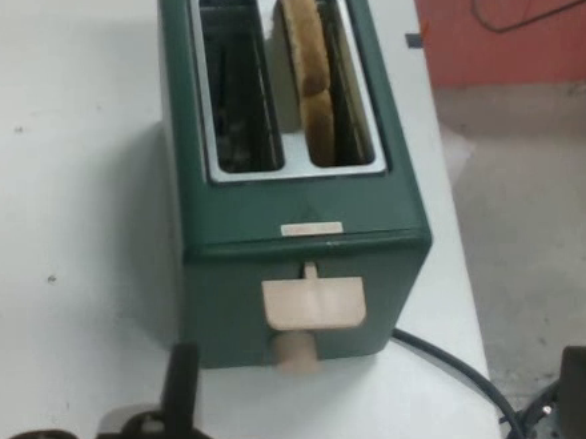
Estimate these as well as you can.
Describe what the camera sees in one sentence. A dark green two-slot toaster with bread in its right slot sits on a white table, with a cable running off to the right and dark gripper parts at the bottom edge.
For the log: distance between the beige lever at (314, 301) and the green toaster at (293, 236)? Tell me briefly. I'd say 1.3 inches.
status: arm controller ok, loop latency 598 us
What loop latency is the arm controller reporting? It's reporting a loop latency of 598 us.
Which is at a greater distance from the camera, the green toaster at (293, 236) or the surface at (534, 197)? Tell me briefly. The surface at (534, 197) lies farther out.
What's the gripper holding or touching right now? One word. Nothing
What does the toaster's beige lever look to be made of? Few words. Plastic, by the look of it
